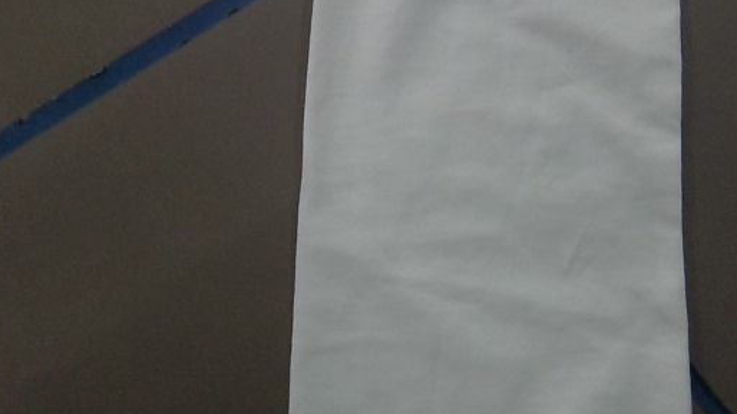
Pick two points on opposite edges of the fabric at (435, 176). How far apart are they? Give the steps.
Actual span ~ 12.7 cm
Edge pixels: (303, 176), (678, 176)
Span in the image = 678 - 303 = 375 px
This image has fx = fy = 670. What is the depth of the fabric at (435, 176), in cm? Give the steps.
Distance = focal length * actual span / span in the image = 670 * 12.7 / 375 = 22.7 cm
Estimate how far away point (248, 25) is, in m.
0.25
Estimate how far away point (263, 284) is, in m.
0.23
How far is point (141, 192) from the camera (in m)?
0.23
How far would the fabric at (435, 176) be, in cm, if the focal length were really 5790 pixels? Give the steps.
Distance = focal length * actual span / span in the image = 5790 * 12.7 / 375 = 196.1 cm
